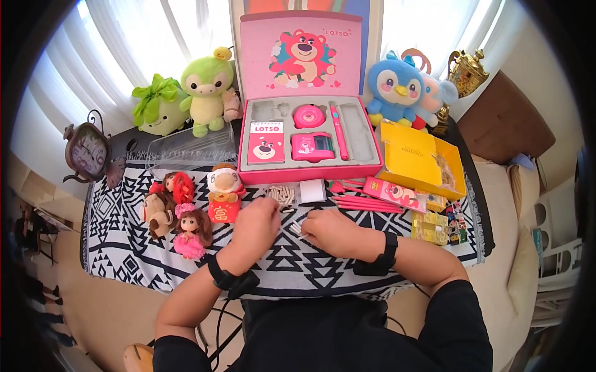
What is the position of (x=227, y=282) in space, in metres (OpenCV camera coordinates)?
(-0.127, 0.160, 0.301)

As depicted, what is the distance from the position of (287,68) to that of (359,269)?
50.2cm

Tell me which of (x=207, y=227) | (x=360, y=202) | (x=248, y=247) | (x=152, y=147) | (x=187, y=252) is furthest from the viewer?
(x=152, y=147)

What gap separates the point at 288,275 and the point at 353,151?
1.022 feet

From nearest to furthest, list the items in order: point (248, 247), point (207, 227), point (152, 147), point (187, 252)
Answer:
point (248, 247) < point (187, 252) < point (207, 227) < point (152, 147)

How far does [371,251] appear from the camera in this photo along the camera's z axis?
0.294 m

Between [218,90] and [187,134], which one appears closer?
[218,90]

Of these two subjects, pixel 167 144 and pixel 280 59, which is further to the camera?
pixel 167 144

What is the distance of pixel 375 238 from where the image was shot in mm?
302

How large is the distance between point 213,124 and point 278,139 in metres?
0.208

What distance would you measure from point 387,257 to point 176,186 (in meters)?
0.470

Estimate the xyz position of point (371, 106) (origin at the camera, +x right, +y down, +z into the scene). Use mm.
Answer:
(201, -240, 458)

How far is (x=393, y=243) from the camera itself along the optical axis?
0.961ft

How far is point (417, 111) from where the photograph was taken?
441mm

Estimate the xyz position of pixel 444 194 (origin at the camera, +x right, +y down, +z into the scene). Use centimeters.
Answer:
(37.8, -0.1, 38.8)

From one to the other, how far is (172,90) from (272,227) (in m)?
0.441

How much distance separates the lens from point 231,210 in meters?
0.385

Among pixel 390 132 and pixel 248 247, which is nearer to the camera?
pixel 248 247

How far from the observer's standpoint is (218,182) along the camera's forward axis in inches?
14.62

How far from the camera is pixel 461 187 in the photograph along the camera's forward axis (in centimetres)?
39.8

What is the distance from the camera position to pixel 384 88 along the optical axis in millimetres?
393

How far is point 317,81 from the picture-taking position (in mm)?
446

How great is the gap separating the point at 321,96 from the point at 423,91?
0.952 feet
